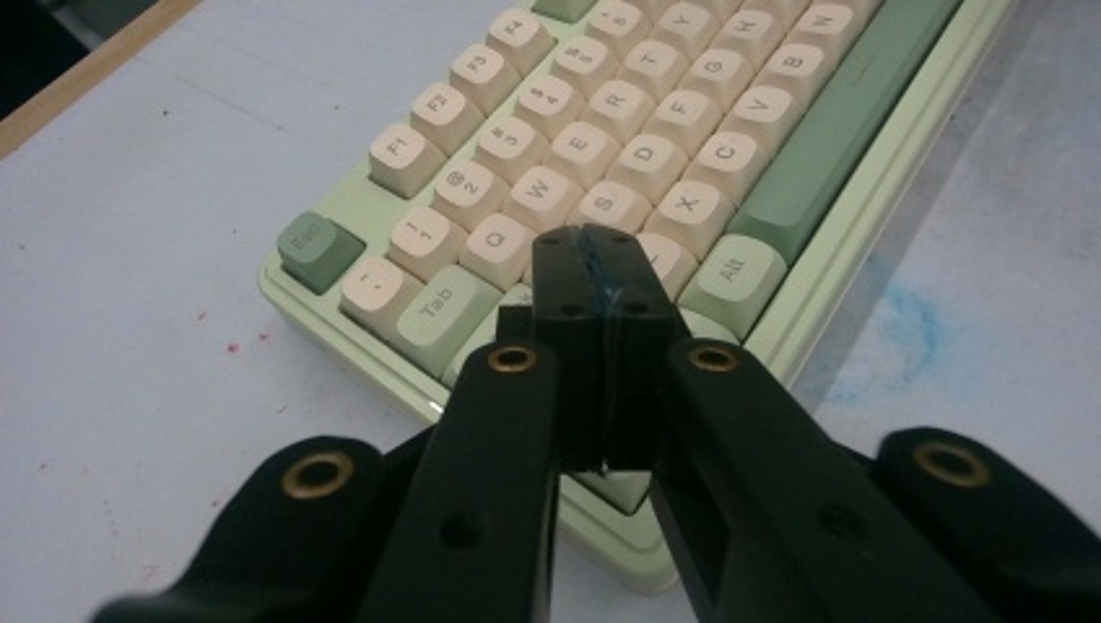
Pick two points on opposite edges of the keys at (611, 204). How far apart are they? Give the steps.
Actual size ≈ 1.7 cm
Endpoints: (583, 200), (647, 211)
Size in the image = √((647 - 583)² + (211 - 200)²) = 65 px
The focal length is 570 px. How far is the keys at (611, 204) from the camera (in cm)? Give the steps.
Depth = focal length · actual size / size in the image = 570 · 1.7 / 65 = 14.9 cm
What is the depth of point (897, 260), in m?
0.15
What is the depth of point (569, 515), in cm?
12.0
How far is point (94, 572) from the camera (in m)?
0.16
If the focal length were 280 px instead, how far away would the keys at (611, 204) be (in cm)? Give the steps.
Depth = focal length · actual size / size in the image = 280 · 1.7 / 65 = 7.3 cm
